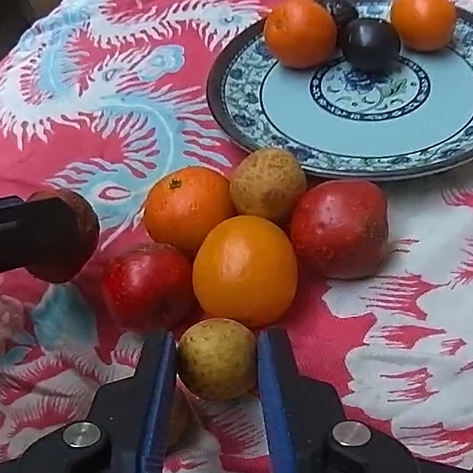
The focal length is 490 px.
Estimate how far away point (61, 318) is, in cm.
17.6
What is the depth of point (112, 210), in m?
0.21
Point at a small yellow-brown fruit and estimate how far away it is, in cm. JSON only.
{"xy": [216, 358], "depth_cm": 12.2}
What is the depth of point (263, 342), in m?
0.11
